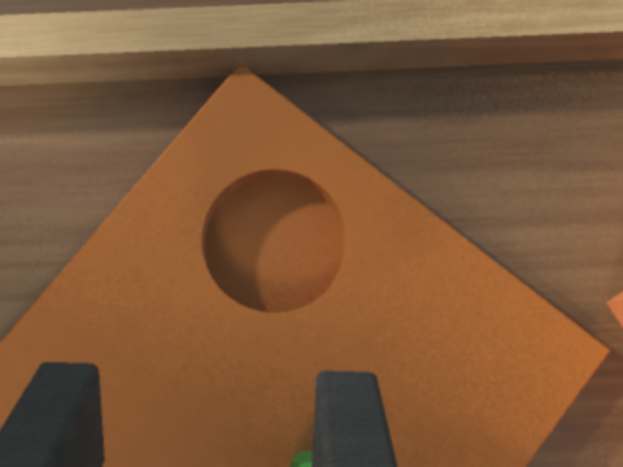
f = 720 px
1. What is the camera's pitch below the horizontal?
80 degrees
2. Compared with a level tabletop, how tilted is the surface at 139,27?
0 degrees
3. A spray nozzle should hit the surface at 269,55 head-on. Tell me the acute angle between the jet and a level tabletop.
0 degrees
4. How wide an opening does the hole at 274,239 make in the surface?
1.4 in
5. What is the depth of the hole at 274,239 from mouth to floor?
0.4 in
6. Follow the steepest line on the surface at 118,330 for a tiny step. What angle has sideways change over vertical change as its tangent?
90 degrees
